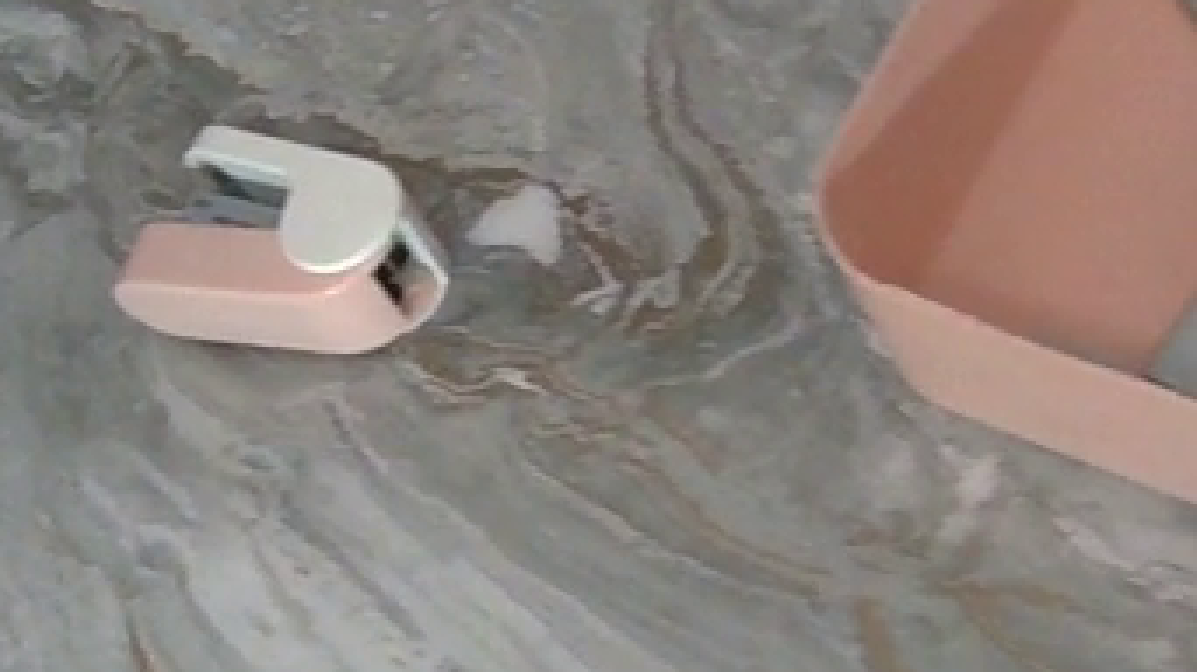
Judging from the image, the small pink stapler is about 6 centimeters long.
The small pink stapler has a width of 4 centimeters.
